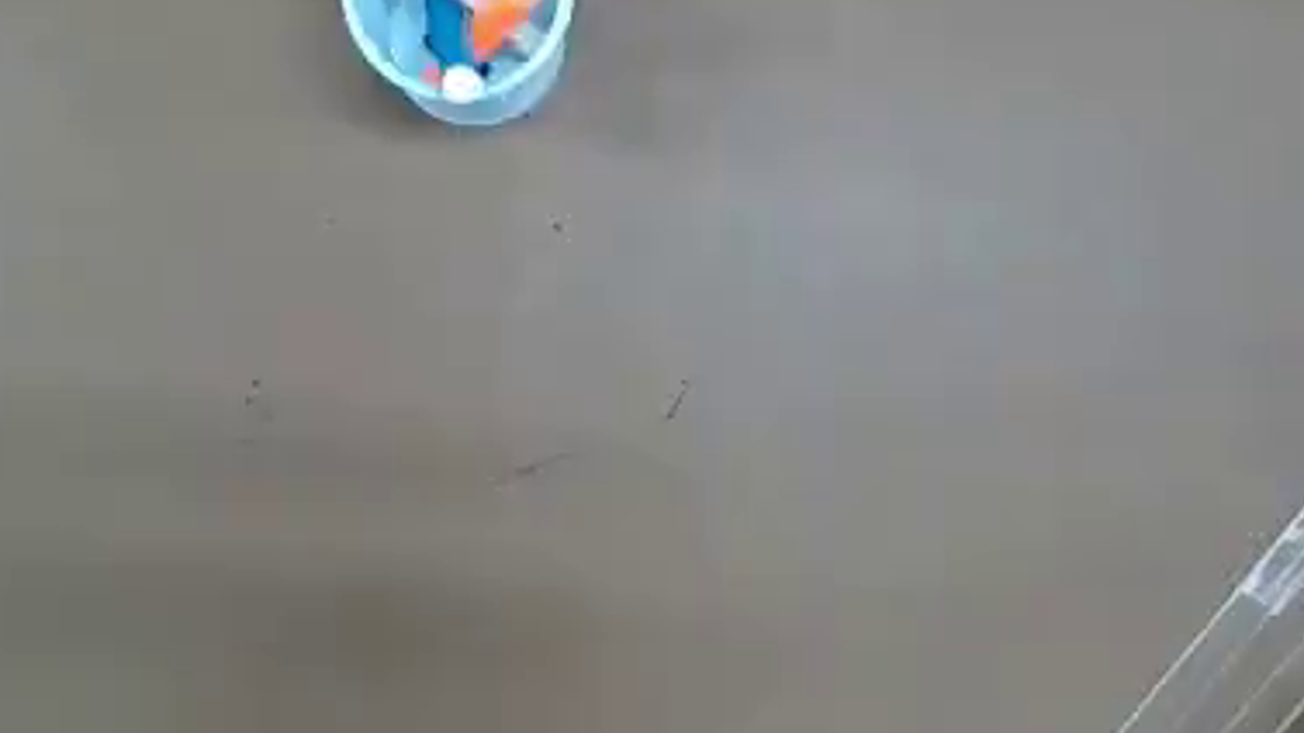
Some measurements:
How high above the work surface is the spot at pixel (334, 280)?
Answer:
Its height is 0.000m.
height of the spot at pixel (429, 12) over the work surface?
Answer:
It's 0.062m up.
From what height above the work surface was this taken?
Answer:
It's 0.622m up.
